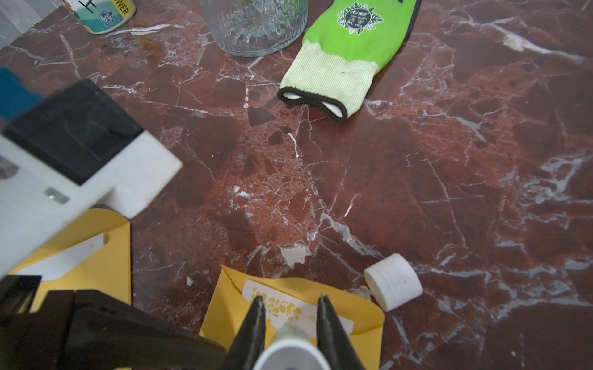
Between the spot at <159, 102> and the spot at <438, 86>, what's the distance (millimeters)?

291

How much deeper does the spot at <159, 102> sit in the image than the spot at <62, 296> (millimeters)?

143

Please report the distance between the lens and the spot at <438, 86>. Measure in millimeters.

199

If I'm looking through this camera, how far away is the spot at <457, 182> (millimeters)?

159

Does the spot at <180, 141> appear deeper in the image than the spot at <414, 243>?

yes

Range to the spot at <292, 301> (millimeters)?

136

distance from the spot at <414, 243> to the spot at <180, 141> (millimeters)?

220

